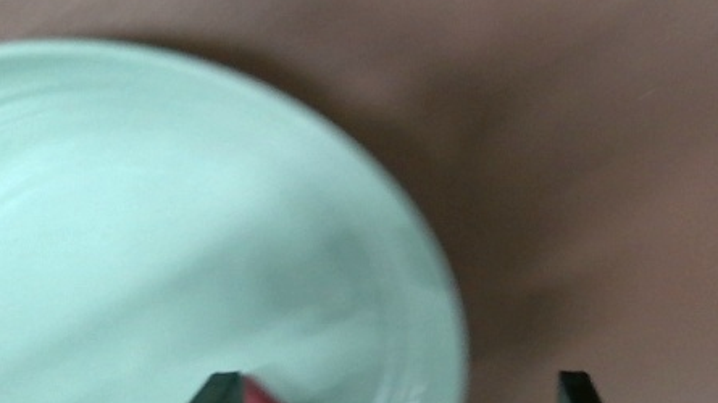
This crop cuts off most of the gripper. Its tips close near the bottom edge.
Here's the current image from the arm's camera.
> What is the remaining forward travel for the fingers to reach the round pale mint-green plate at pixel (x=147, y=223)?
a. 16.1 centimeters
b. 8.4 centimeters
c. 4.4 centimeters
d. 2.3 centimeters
d.
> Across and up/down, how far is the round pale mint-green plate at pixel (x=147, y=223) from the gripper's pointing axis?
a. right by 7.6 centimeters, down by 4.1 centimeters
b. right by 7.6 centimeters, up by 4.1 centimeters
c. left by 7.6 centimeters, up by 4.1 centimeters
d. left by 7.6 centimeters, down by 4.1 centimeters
c.
